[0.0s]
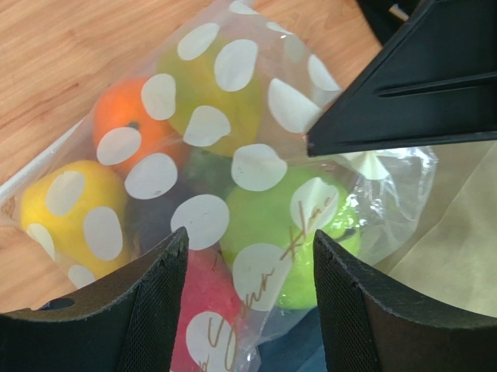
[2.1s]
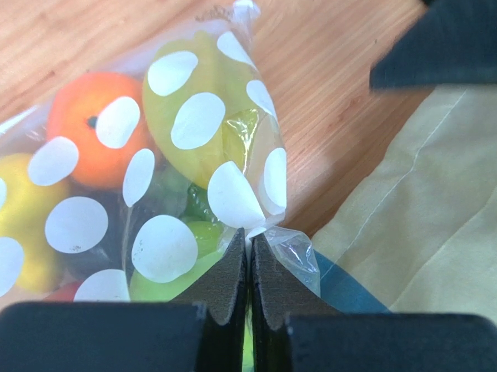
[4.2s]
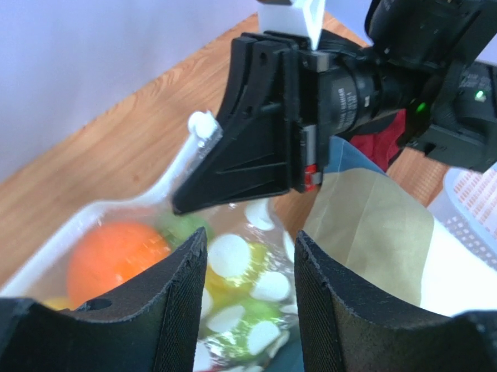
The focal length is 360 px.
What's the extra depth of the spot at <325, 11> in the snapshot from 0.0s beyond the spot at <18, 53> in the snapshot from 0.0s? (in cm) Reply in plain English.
The depth gap between the spot at <18, 53> in the snapshot from 0.0s and the farther spot at <325, 11> in the snapshot from 0.0s is 7.8 cm.
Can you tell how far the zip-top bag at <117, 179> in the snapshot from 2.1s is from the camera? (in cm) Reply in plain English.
In camera coordinates, the zip-top bag at <117, 179> in the snapshot from 2.1s has a depth of 17.7 cm.
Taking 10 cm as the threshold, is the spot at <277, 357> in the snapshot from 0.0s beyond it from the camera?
Yep.
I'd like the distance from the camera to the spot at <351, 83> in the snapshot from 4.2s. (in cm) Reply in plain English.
From where the picture was taken, the spot at <351, 83> in the snapshot from 4.2s is about 24.9 cm away.
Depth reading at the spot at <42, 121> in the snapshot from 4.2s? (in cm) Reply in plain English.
By my estimate, the spot at <42, 121> in the snapshot from 4.2s is 39.3 cm from the camera.
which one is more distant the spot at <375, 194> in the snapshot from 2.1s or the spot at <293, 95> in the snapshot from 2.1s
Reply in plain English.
From the camera's viewpoint, the farther of the spot at <375, 194> in the snapshot from 2.1s and the spot at <293, 95> in the snapshot from 2.1s is the spot at <293, 95> in the snapshot from 2.1s.
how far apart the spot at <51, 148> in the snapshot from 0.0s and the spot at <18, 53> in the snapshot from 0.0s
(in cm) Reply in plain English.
The real-world distance between the spot at <51, 148> in the snapshot from 0.0s and the spot at <18, 53> in the snapshot from 0.0s is approximately 8.2 cm.
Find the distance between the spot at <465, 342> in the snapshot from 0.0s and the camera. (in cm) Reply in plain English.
Measured from the camera, the spot at <465, 342> in the snapshot from 0.0s is 4.4 cm away.
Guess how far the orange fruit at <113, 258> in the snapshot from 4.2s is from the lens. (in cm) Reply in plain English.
The distance between the lens and the orange fruit at <113, 258> in the snapshot from 4.2s is 25.1 cm.
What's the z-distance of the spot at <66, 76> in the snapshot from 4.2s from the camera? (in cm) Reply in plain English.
Measured from the camera, the spot at <66, 76> in the snapshot from 4.2s is 37.9 cm away.
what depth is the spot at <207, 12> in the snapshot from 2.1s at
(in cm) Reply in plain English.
The camera is separated from the spot at <207, 12> in the snapshot from 2.1s by 29.1 cm.
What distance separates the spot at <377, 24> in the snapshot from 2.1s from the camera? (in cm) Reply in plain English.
The distance between the lens and the spot at <377, 24> in the snapshot from 2.1s is 30.6 cm.
